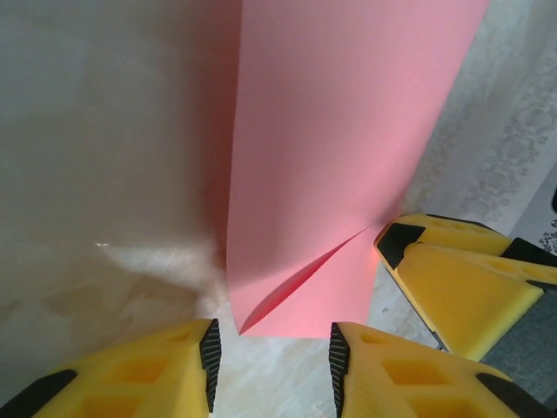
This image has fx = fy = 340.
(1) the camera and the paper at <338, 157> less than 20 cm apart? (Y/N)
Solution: Y
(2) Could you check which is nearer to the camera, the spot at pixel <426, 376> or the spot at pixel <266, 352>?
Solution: spot at pixel <426, 376>
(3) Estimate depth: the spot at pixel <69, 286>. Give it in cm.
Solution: 6.4
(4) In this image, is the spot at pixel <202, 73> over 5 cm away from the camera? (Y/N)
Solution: Y
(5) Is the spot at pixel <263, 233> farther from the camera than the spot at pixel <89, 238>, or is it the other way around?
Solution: spot at pixel <263, 233>
